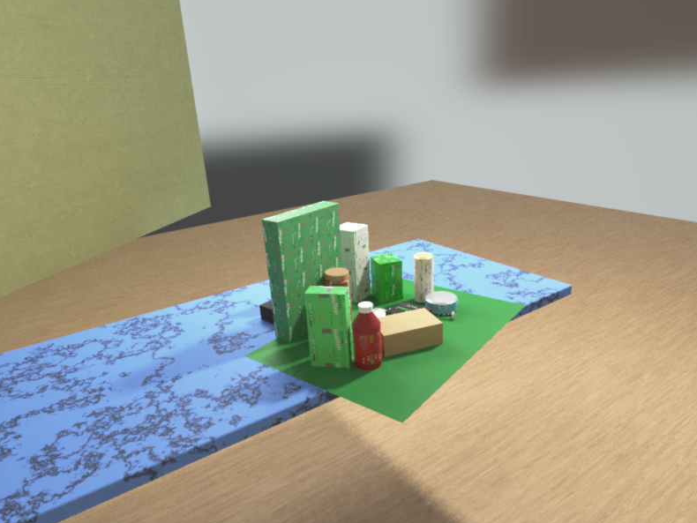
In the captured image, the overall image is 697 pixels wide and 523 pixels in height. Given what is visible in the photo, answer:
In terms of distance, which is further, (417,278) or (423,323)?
(417,278)

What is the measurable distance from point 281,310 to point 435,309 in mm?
397

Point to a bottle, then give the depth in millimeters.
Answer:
(367,339), 1039 millimeters

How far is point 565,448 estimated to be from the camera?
1.93 meters

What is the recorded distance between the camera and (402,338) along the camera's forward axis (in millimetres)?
1113

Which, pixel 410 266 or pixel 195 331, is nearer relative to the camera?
pixel 195 331

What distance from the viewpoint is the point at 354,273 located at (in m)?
1.38

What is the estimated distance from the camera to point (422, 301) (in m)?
1.36

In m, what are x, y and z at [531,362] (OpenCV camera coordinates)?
(0.924, 0.513, 2.526)

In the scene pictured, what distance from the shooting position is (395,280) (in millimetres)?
1381

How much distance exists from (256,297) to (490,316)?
0.67 meters

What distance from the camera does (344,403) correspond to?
2.29 m

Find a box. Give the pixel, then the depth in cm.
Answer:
(299,261), 118.1 cm

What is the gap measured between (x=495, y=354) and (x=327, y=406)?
3.090ft

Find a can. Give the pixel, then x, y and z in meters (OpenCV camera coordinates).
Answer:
(441, 302), at (0.239, 0.107, 1.286)

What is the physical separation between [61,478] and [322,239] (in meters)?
0.71

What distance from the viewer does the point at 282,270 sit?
1.14 m

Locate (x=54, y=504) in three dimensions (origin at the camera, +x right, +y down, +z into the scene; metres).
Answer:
(-0.445, 0.368, 0.759)

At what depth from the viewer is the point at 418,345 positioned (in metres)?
1.13

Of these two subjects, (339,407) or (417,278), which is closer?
(417,278)
